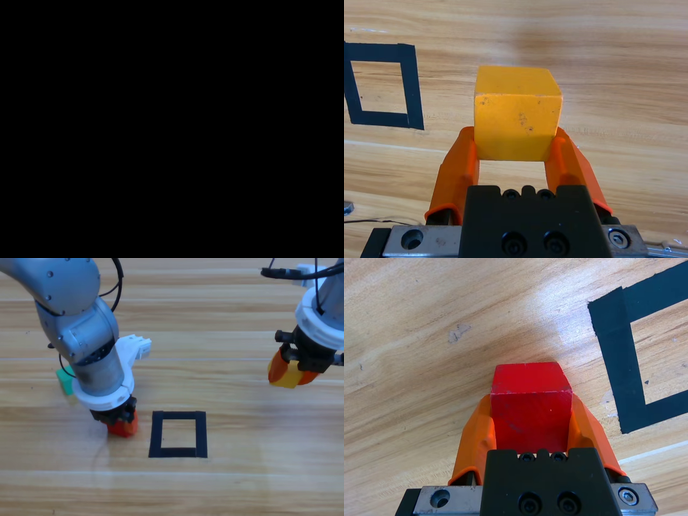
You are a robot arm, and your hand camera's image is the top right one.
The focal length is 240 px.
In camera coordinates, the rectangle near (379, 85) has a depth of twenty-eight centimetres.
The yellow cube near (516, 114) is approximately four centimetres in width.
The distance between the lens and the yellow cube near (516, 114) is twelve centimetres.
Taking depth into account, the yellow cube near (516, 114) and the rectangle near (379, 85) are twenty-two centimetres apart.
